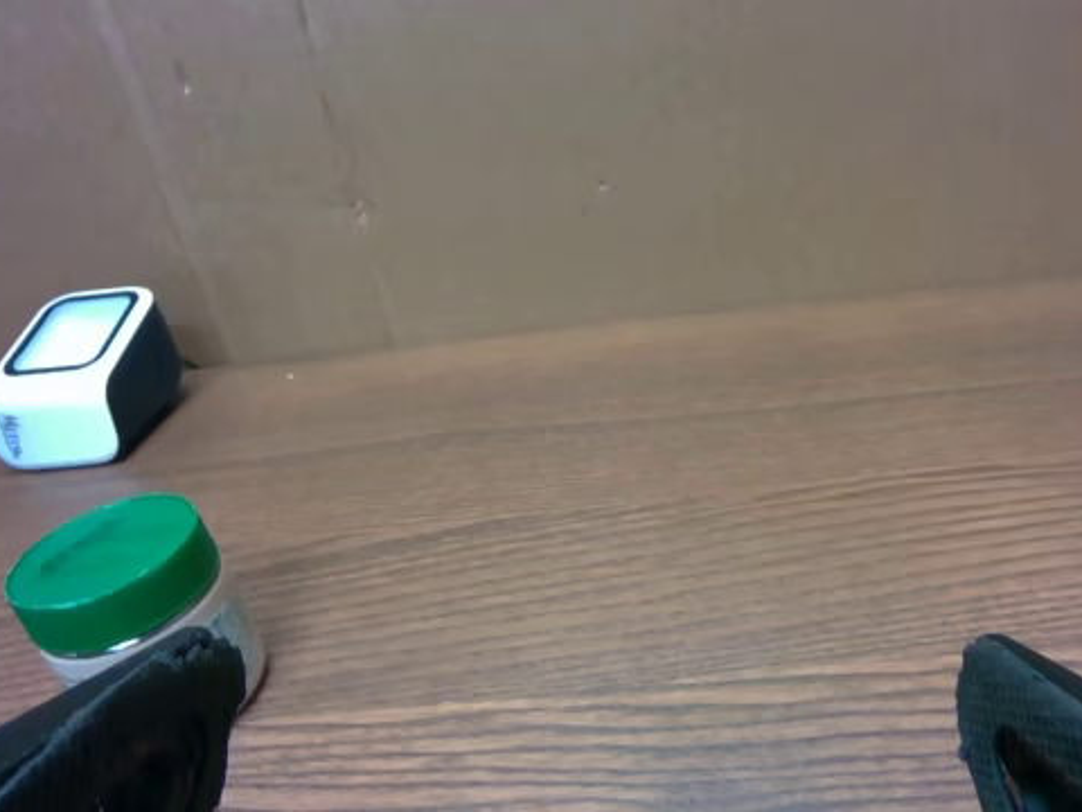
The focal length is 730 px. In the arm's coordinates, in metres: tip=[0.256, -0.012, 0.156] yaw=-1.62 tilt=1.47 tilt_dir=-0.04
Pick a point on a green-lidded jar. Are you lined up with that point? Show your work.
Green-lidded jar: pixel (118, 583)
Spot straight below the gripper: below the image
Error right in the image ~ -0.186 m
Error up in the image ~ 0.124 m
Image right, in the arm's axes = (cos(yaw), sin(yaw)) = (cos(-1.62), sin(-1.62)) = (-0.049, -0.999)
Image up, in the arm's axes = (-sin(yaw), cos(yaw)) = (0.999, -0.049)
Move = error right * image right + error up * image up = -0.186 * (-0.049, -0.999) + 0.124 * (0.999, -0.049) = (0.133, 0.180) m
Target = tip + move = (0.256, -0.012) + (0.133, 0.180) = (0.389, 0.168) m
Length of the move = sqrt(0.133**2 + 0.180**2) = 0.224 m
Lined up (within 0.02 m)? 0.224 >= 0.02, so no
